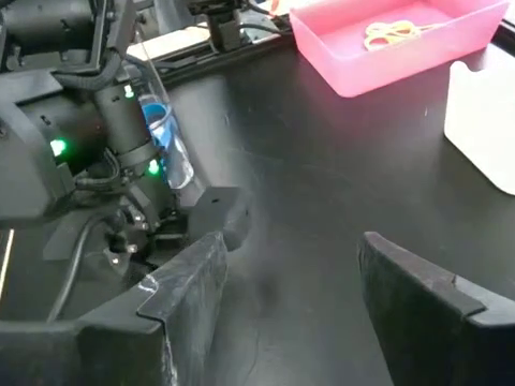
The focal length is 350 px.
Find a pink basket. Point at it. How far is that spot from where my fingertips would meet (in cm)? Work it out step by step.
Where the fingertips would meet: pixel (298, 250), depth: about 10.9 cm
Pink basket: pixel (357, 70), depth: about 44.5 cm
Forward = object depth - fingertip depth = 44.5 - 10.9 = 33.6 cm
Right of the fingertips: about 10.9 cm
Down from the fingertips: about -17.3 cm
Total distance = sqrt(forward^2 + right^2 + down^2) = sqrt(33.6^2 + 10.9^2 + (-17.3)^2) = 39.3 cm
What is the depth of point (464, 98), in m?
0.343
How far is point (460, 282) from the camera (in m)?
0.073
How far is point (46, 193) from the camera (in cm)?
18.4
